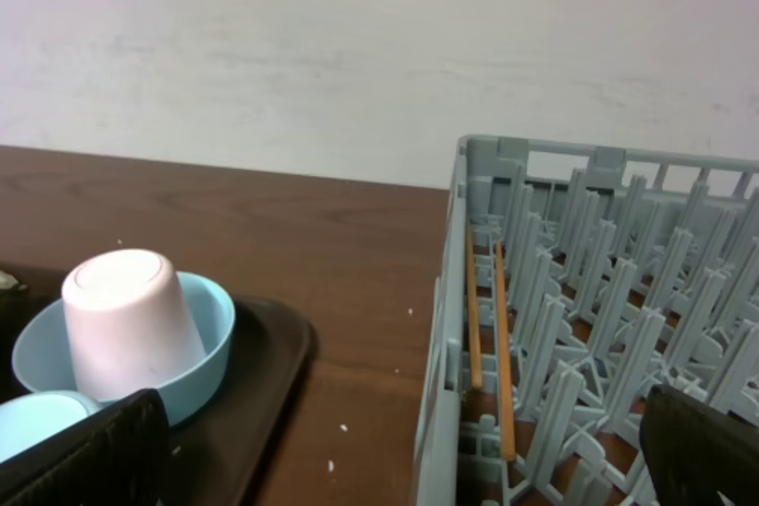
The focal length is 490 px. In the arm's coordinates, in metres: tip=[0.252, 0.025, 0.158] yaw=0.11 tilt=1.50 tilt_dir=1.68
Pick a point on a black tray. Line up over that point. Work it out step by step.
Black tray: at (219, 441)
Where the gripper would land: below the image
Error right in the image: about -0.096 m
Error up in the image: about 0.123 m
Image right, in the arm's axes = (cos(yaw), sin(yaw)) = (cos(0.11), sin(0.11)) = (0.994, 0.110)
Image up, in the arm's axes = (-sin(yaw), cos(yaw)) = (-0.110, 0.994)
Move = error right * image right + error up * image up = -0.096 * (0.994, 0.110) + 0.123 * (-0.110, 0.994) = (-0.109, 0.112) m
Goal = tip + move = (0.252, 0.025) + (-0.109, 0.112) = (0.143, 0.137) m
Length of the move = sqrt((-0.109)^2 + 0.112^2) = 0.156 m
Already lined up (within 0.02 m)? 0.156 >= 0.02, so no
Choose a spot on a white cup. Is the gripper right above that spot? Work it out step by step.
White cup: at (131, 329)
Where the gripper would land: below the image
Error right in the image: about -0.134 m
Error up in the image: about 0.133 m
Image right, in the arm's axes = (cos(yaw), sin(yaw)) = (cos(0.11), sin(0.11)) = (0.994, 0.110)
Image up, in the arm's axes = (-sin(yaw), cos(yaw)) = (-0.110, 0.994)
Move = error right * image right + error up * image up = -0.134 * (0.994, 0.110) + 0.133 * (-0.110, 0.994) = (-0.148, 0.117) m
Goal = tip + move = (0.252, 0.025) + (-0.148, 0.117) = (0.104, 0.142) m
Length of the move = sqrt((-0.148)^2 + 0.117^2) = 0.189 m
Lined up (within 0.02 m)? 0.189 >= 0.02, so no
